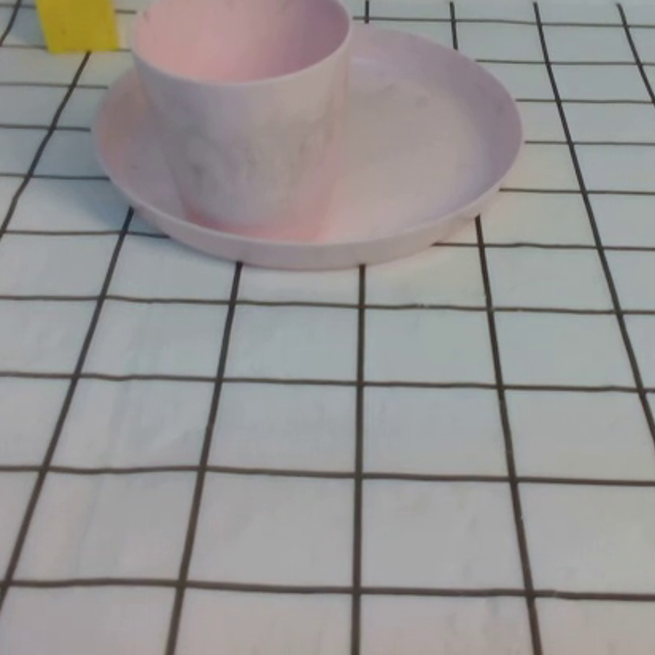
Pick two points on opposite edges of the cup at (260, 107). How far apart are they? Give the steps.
Real span ~ 7.7 cm
Edges: (145, 97), (343, 115)
Apparent span = sqrt((343 - 145)**2 + (115 - 97)**2) = 199 px
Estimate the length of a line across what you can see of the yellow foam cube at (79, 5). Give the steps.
Real span ~ 3.9 cm
Edges: (36, 10), (112, 3)
Apparent span = sqrt((112 - 36)**2 + (10 - 3)**2) = 76 px
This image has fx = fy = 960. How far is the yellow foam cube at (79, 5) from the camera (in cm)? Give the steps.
Distance from the camera = focal length * real span / apparent span = 960 * 3.9 / 76 = 49.3 cm
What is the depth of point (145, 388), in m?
0.36
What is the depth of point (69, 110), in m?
0.49
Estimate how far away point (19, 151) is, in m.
0.46
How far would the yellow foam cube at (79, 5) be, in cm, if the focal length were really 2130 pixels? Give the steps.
Distance from the camera = focal length * real span / apparent span = 2130 * 3.9 / 76 = 109.3 cm
